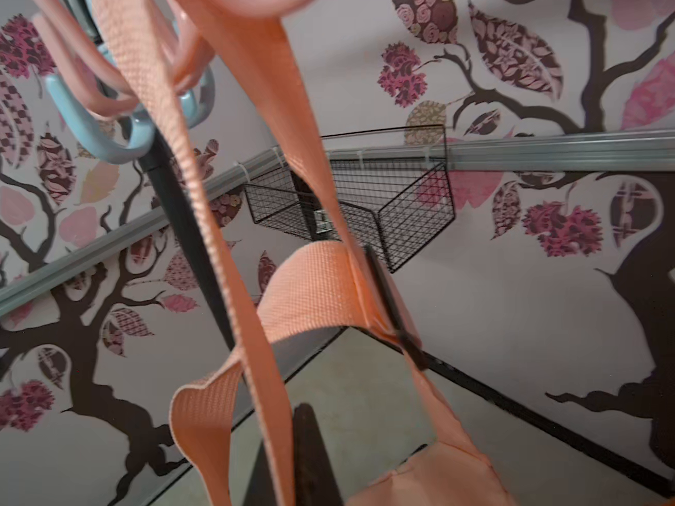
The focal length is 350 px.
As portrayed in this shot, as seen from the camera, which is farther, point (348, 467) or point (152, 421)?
point (152, 421)

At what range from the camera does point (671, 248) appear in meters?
0.422

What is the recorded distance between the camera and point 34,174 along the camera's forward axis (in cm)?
47.5

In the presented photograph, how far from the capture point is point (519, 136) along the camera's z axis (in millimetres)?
454

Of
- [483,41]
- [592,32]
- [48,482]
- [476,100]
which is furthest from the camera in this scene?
[48,482]

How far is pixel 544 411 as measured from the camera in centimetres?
63.8

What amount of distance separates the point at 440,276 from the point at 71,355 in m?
0.668

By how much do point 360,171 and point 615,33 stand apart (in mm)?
370

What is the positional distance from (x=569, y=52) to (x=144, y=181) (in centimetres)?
62.5

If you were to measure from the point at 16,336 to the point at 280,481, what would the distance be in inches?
26.60

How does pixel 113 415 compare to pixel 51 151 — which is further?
pixel 113 415

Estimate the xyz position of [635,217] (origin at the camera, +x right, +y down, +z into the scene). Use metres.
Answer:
(0.324, -0.039, 0.428)

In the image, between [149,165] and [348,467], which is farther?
[348,467]

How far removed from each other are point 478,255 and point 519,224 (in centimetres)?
8.5

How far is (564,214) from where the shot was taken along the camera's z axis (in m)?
0.474

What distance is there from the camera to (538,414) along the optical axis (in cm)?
64.0

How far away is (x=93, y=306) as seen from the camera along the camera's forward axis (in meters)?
0.565

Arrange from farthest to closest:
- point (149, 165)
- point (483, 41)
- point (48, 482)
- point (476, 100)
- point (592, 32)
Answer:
point (48, 482) > point (476, 100) > point (483, 41) > point (592, 32) > point (149, 165)

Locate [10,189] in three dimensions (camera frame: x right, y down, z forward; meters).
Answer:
(-0.498, -0.089, 0.459)

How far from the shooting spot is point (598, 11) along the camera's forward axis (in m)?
0.349

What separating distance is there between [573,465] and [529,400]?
4.28 inches

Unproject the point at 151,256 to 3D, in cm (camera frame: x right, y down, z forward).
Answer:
(-35.2, 0.5, 61.1)

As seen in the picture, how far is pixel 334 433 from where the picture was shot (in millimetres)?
664
